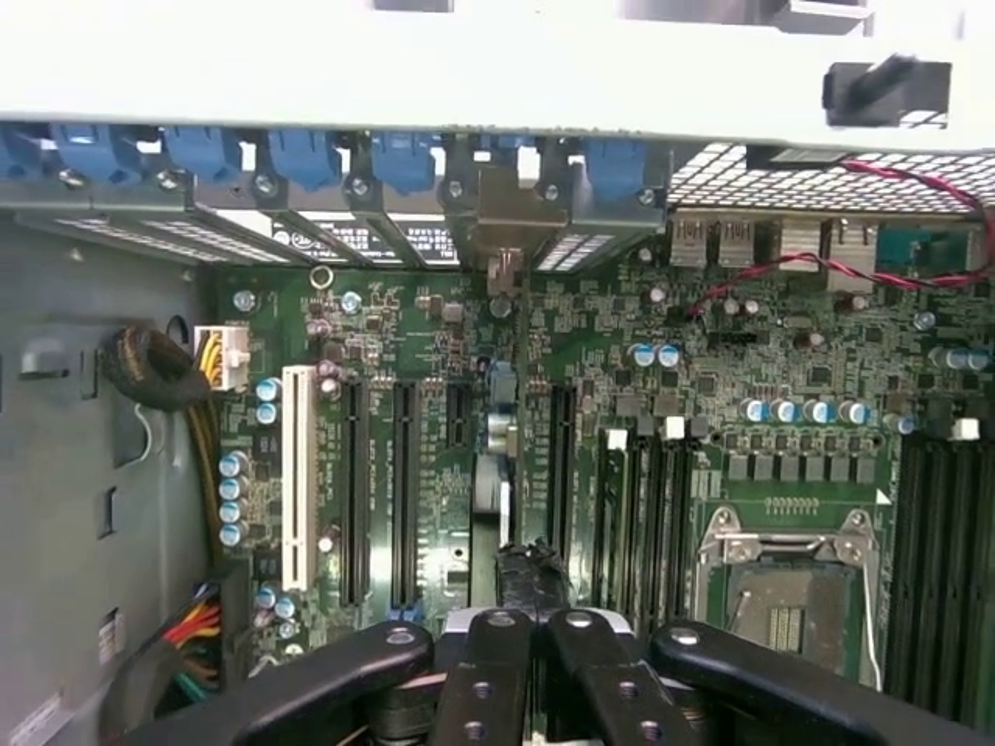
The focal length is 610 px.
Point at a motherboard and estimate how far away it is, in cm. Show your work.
Position in the image: (706, 454)
Endpoints: (221, 428), (984, 461)
Size in the image = sqrt((984 - 221)^2 + (461 - 428)^2) = 764 px
True size: about 30.5 cm
Depth = focal length * true size / size in the image = 610 * 30.5 / 764 = 24.4 cm
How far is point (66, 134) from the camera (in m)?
0.11
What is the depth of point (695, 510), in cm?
24.7
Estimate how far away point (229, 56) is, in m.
0.09
